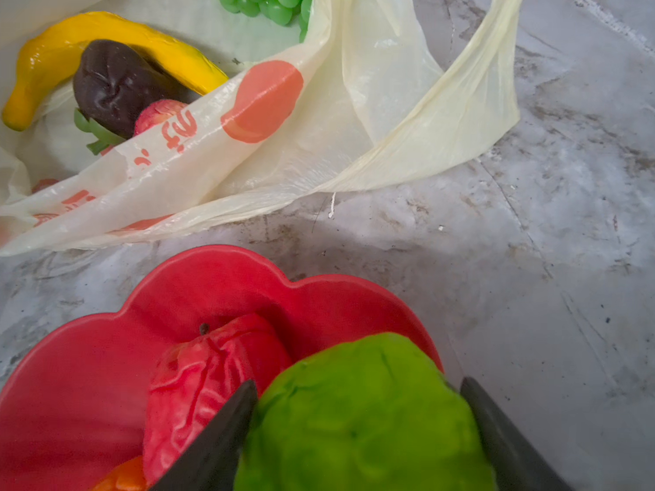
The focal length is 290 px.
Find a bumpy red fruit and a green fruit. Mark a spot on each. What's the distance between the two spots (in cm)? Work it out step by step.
Bumpy red fruit: at (205, 375), depth ~ 12.2 cm
Green fruit: at (364, 421), depth ~ 7.1 cm
Difference in the image plane ~ 6.6 cm
Depth difference = 12.2 - 7.1 = 5.1 cm
Total distance = sqrt(difference in the image plane**2 + depth difference**2) = sqrt(6.6**2 + 5.1**2) = 8.3 cm
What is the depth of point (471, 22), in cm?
22.9
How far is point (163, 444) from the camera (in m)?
0.11
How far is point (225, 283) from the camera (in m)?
0.15
